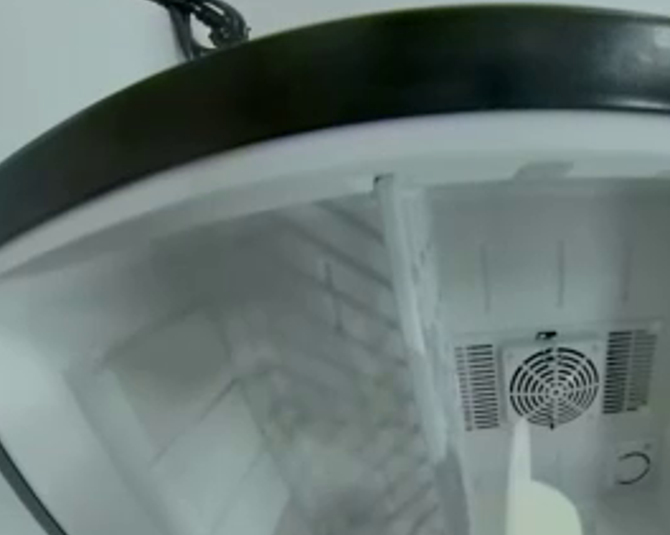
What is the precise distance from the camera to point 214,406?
272 millimetres

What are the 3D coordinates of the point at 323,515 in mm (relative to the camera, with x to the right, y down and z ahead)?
(-30, 251, 361)

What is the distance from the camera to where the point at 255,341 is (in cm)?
32.8

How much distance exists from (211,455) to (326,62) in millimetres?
254

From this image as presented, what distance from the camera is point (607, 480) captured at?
0.910ft

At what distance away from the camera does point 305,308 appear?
319mm

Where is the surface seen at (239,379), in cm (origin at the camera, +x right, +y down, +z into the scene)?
(-7.7, 8.3, 30.8)

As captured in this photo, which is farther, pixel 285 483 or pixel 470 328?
pixel 285 483

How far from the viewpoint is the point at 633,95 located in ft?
0.19

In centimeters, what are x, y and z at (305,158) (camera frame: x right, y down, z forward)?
(-0.6, -2.2, 8.2)

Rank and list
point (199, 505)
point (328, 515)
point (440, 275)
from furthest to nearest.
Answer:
1. point (328, 515)
2. point (440, 275)
3. point (199, 505)

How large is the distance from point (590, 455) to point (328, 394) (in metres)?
0.26

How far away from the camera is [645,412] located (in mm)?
251

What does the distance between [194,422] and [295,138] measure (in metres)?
0.22

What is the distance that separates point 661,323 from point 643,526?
225 millimetres

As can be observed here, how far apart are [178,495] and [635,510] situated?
417 millimetres

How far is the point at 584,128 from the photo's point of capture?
0.210ft

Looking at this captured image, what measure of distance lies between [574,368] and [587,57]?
0.27 metres

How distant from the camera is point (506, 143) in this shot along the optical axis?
0.07 meters

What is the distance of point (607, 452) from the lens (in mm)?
272

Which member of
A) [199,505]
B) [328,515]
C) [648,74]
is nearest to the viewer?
[648,74]

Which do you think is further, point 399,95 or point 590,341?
point 590,341
